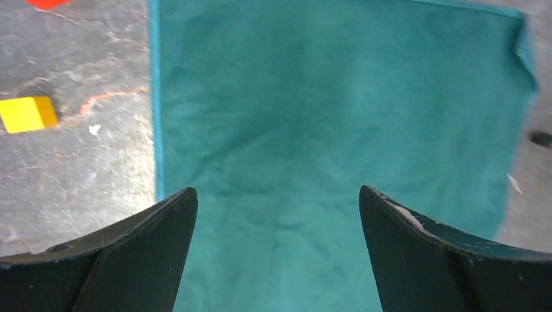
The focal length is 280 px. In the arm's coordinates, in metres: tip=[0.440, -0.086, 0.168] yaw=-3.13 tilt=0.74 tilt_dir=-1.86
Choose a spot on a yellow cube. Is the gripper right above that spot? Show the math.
Yellow cube: at (27, 113)
Going straight down, the gripper lands at: (240, 148)
Error right in the picture ≈ -0.171 m
Error up in the picture ≈ 0.041 m
Picture right, in the arm's axes = (cos(yaw), sin(yaw)) = (cos(-3.13), sin(-3.13)) = (-1.000, -0.012)
Picture up, in the arm's axes = (-sin(yaw), cos(yaw)) = (0.012, -1.000)
Move = error right * picture right + error up * picture up = -0.171 * (-1.000, -0.012) + 0.041 * (0.012, -1.000) = (0.171, -0.039) m
New position = tip + move = (0.440, -0.086) + (0.171, -0.039) = (0.611, -0.125) m
Distance to move = sqrt(0.171^2 + (-0.039)^2) = 0.175 m
Lined up (within 0.02 m)? 0.175 >= 0.02, so no
